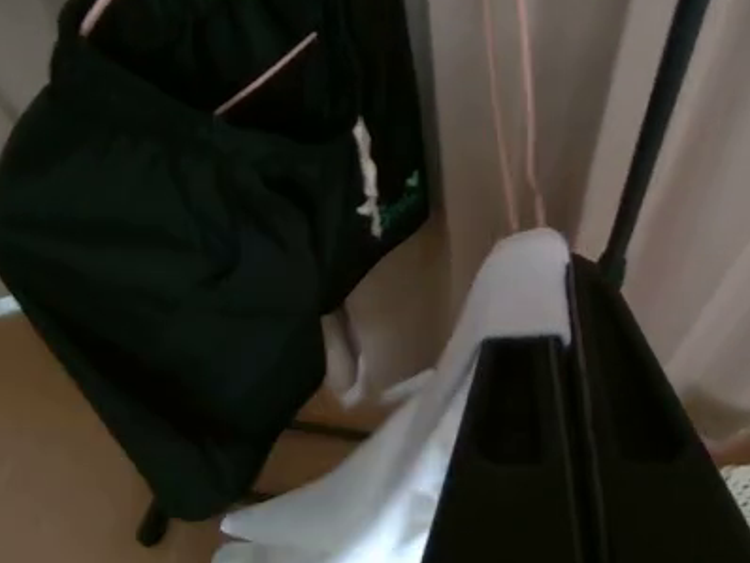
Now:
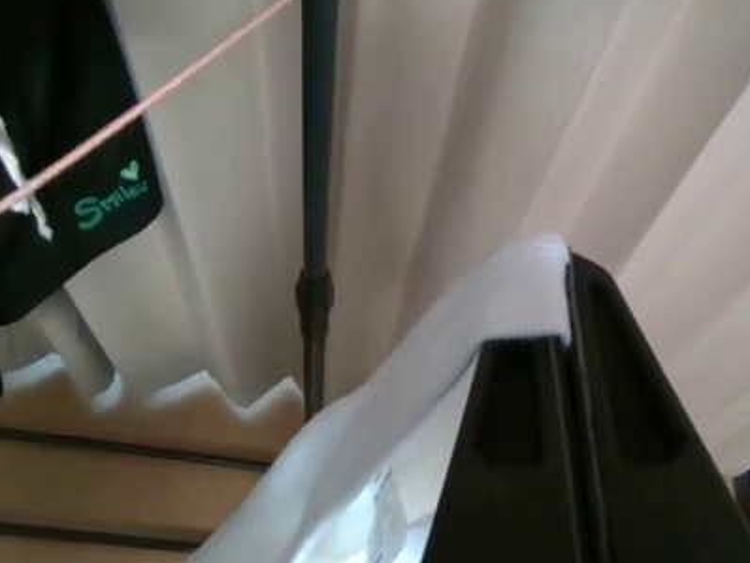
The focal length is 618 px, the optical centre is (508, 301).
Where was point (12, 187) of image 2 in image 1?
[365, 196]
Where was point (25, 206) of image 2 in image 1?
[369, 209]
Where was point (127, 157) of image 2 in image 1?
[411, 166]
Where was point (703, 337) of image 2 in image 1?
out of view
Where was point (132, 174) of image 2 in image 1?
[414, 181]
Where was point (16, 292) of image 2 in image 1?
[338, 289]
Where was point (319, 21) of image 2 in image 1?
[685, 23]
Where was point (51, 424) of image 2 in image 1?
[307, 415]
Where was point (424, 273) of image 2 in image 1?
[650, 269]
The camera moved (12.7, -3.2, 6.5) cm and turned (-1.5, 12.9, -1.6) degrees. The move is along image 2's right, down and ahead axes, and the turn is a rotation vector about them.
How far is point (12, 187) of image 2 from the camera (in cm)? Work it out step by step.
In image 1: (365, 196)
Lens distortion: small
Corrected for the turn = (365, 196) rotated by (1.5, -12.9, 1.6) degrees = (210, 163)
Disparity in x = 210 − 12 = 198 px
Pixels from centre = 210 − 508 = -298 px
Depth = (focal length × move right − pixels from centre × move ahead) ÷ disparity = (618 × 12.7 − (-298) × 6.5) ÷ 198 = (7848.6 − (-1937)) ÷ 198 = 9785.6 ÷ 198 = 49.4 cm
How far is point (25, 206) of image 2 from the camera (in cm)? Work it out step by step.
In image 1: (369, 209)
Lens distortion: small
Corrected for the turn = (369, 209) rotated by (1.5, -12.9, 1.6) degrees = (214, 178)
Disparity in x = 214 − 25 = 189 px
Pixels from centre = 214 − 508 = -294 px
Depth = (focal length × move right − pixels from centre × move ahead) ÷ disparity = (618 × 12.7 − (-294) × 6.5) ÷ 189 = (7848.6 − (-1911)) ÷ 189 = 9759.6 ÷ 189 = 51.6 cm
